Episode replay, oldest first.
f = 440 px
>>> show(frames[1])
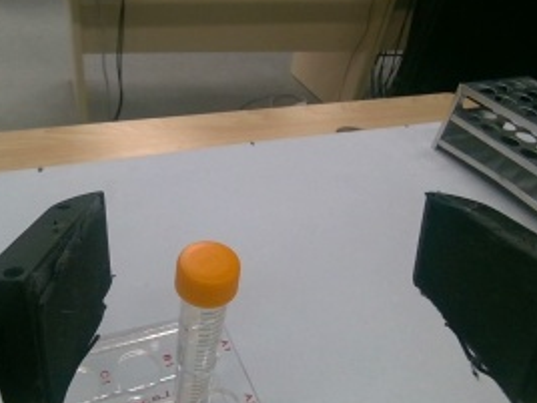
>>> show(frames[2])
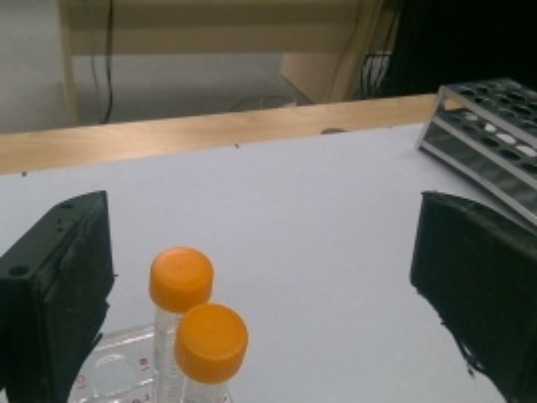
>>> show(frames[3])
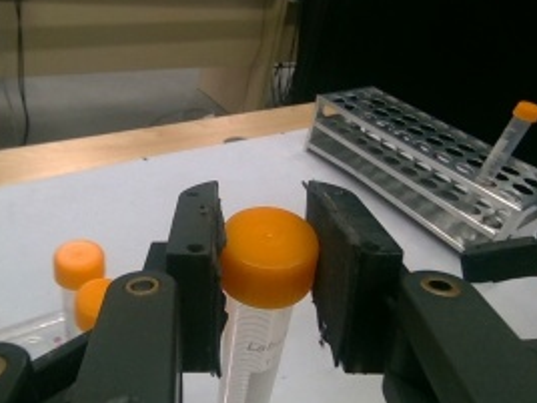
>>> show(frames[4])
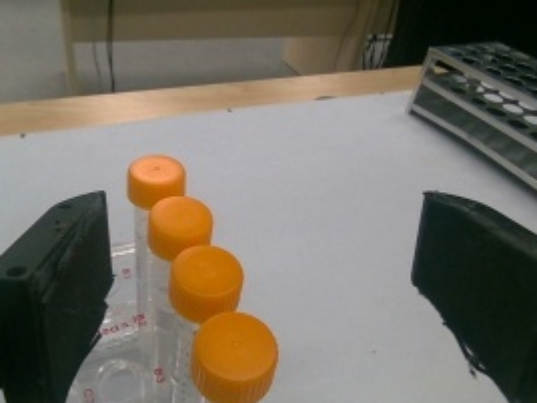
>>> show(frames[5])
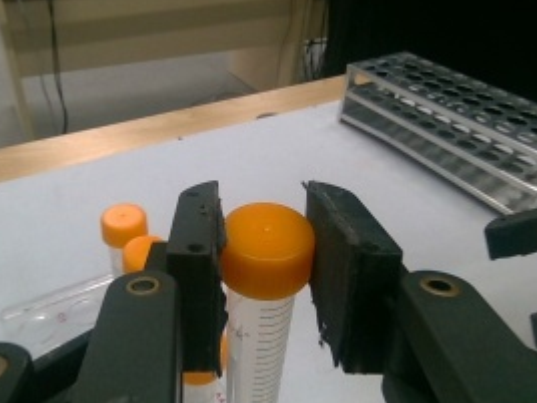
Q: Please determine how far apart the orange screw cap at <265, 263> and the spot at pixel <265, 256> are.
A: 0.2 centimeters
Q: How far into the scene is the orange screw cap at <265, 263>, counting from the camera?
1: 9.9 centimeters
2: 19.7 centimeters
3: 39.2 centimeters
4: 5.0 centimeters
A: 1: 9.9 centimeters
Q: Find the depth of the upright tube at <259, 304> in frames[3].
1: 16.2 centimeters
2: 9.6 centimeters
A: 2: 9.6 centimeters
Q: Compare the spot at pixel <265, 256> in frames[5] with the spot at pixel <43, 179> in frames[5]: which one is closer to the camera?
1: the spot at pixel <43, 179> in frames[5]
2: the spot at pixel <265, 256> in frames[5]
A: 2: the spot at pixel <265, 256> in frames[5]
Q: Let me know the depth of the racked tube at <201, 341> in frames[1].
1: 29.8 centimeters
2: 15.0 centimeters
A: 2: 15.0 centimeters
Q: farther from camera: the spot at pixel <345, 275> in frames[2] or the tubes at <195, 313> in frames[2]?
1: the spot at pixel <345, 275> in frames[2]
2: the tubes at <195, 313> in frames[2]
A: 1: the spot at pixel <345, 275> in frames[2]
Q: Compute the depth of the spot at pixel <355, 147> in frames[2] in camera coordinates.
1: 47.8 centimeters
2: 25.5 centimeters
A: 1: 47.8 centimeters
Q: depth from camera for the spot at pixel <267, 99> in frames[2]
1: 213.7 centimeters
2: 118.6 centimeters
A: 1: 213.7 centimeters
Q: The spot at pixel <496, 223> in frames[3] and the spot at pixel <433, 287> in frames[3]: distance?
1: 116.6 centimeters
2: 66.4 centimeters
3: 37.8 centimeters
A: 3: 37.8 centimeters
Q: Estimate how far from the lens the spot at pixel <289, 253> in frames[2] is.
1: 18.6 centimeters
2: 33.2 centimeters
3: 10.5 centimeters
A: 2: 33.2 centimeters
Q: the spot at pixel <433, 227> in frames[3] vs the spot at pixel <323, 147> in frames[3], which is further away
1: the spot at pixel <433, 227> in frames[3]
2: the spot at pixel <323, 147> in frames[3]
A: 2: the spot at pixel <323, 147> in frames[3]
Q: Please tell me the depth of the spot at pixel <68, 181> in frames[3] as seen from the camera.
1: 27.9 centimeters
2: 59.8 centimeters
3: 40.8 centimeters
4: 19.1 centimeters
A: 3: 40.8 centimeters
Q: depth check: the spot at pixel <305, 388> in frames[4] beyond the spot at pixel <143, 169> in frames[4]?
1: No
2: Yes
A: 2: Yes
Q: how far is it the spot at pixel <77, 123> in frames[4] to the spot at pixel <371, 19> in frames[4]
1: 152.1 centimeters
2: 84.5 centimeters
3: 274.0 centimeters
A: 1: 152.1 centimeters
